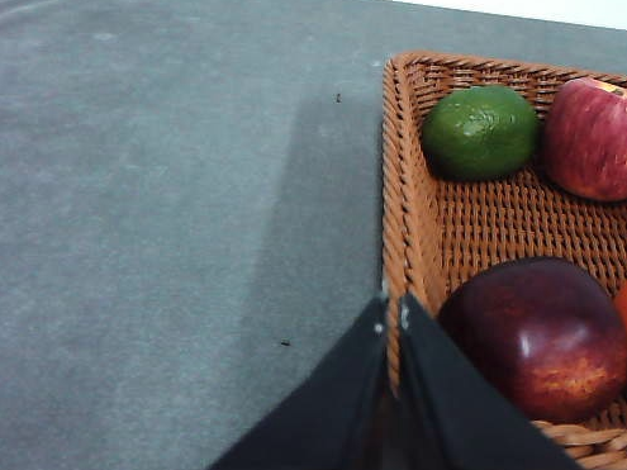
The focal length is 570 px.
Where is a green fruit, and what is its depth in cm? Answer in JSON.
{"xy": [479, 131], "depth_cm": 33.3}
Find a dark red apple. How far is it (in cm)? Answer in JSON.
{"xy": [532, 321], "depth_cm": 19.5}
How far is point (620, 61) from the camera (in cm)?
64.2
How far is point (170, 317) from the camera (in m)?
0.26
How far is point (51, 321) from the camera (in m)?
0.25
